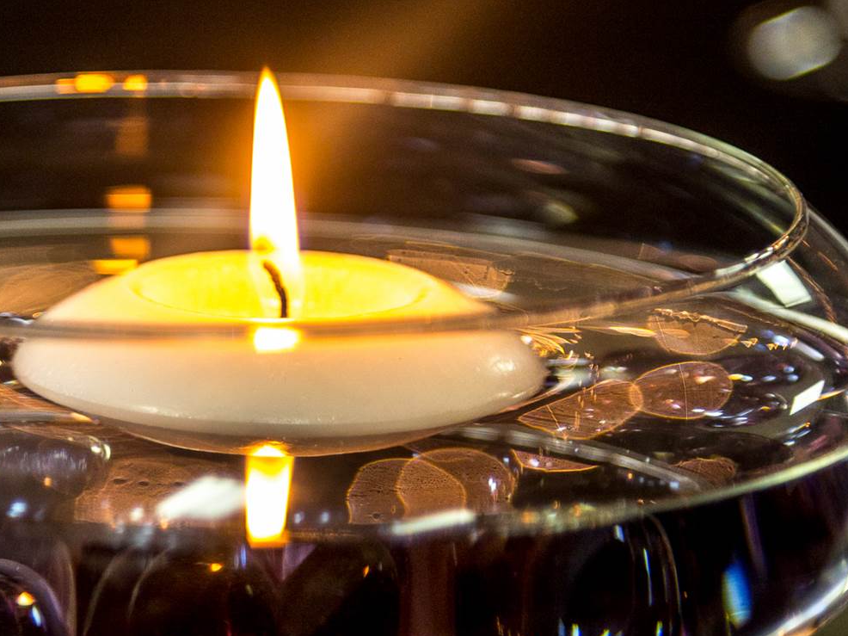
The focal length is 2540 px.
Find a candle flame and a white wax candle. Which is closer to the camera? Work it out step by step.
Candle flame: pixel (275, 200), depth ≈ 37.5 cm
White wax candle: pixel (280, 356), depth ≈ 32.2 cm
Compare the depths: 32.2 < 37.5
Answer: white wax candle
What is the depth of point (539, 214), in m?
0.45
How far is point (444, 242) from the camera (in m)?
0.46
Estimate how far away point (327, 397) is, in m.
0.33
